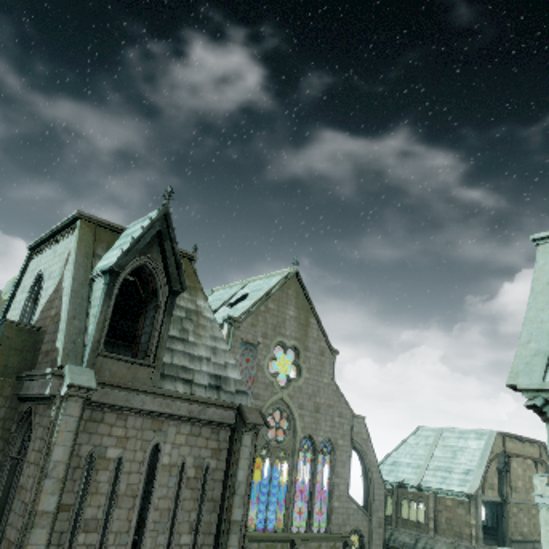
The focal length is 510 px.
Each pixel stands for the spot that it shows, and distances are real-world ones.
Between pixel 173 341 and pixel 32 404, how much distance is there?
5.00m

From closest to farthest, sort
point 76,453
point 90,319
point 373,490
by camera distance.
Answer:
1. point 76,453
2. point 90,319
3. point 373,490

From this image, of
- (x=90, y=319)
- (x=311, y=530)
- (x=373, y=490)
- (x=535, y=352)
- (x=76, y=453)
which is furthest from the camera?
(x=373, y=490)

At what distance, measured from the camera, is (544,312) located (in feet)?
40.9

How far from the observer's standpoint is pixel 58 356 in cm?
1664

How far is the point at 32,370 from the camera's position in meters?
17.1

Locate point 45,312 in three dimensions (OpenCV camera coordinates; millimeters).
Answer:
(-8553, 1373, 19350)

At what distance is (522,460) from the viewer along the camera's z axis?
2155 inches

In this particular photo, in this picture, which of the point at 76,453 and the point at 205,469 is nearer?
the point at 76,453

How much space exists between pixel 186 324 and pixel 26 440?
21.5 ft

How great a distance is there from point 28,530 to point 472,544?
43679 mm

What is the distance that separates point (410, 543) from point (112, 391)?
44080 millimetres

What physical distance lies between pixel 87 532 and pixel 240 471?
540 cm

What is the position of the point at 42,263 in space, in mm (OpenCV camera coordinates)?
(-10070, -546, 22271)

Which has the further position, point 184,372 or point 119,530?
point 184,372

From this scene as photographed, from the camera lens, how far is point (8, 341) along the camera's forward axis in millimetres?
18372

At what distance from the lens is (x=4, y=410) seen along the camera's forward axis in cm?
1800

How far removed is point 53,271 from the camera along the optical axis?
20.4 metres

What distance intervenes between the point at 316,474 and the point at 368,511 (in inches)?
284

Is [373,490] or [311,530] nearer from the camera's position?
[311,530]

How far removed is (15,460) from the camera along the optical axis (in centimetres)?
1741

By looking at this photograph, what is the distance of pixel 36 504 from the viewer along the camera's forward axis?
14.8 metres

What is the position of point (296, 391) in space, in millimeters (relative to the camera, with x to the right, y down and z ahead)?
(1793, 9342, 42651)
